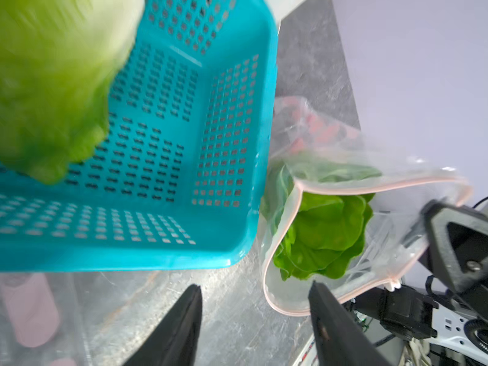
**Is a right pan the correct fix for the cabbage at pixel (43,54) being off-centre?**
No

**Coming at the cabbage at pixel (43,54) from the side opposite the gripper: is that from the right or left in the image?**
Left

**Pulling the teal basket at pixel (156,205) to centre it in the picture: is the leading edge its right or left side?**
Right

